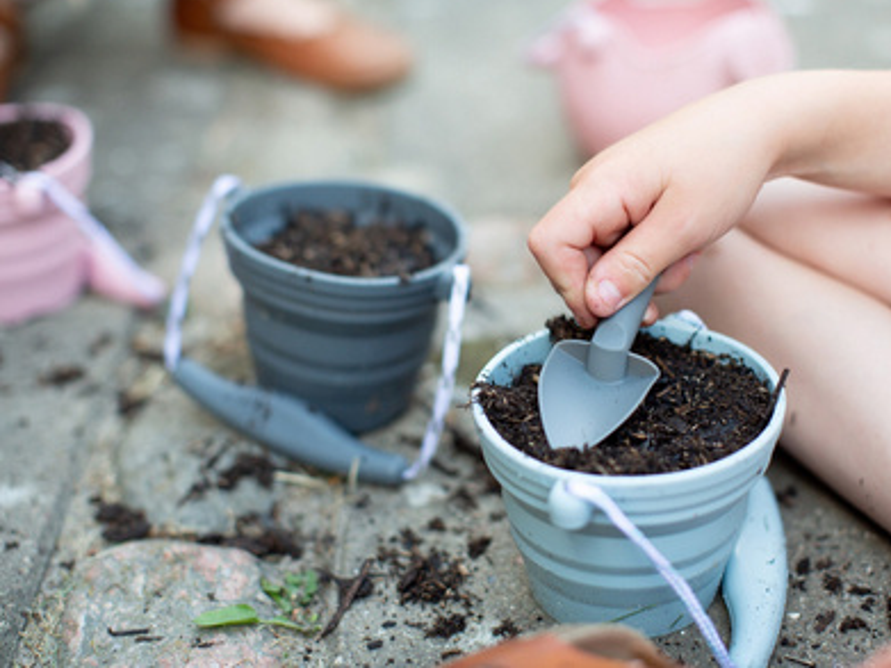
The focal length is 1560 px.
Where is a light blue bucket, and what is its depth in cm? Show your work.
Position in the image: (650, 502)
Opposite edges: (491, 470), (782, 548)
Size in the image = sqrt((782 - 491)^2 + (548 - 470)^2) = 301 px
Actual size: about 13.1 cm
Distance from the camera = focal length * actual size / size in the image = 1560 * 13.1 / 301 = 67.9 cm
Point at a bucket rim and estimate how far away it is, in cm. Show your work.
Position in the image: (636, 479)
Opposite edges: (477, 427), (785, 413)
Size in the image = sqrt((785 - 477)^2 + (427 - 413)^2) = 308 px
Actual size: about 13.2 cm
Distance from the camera = focal length * actual size / size in the image = 1560 * 13.2 / 308 = 66.9 cm
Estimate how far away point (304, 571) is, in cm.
78.2
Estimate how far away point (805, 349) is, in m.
0.780
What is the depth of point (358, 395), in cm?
86.3
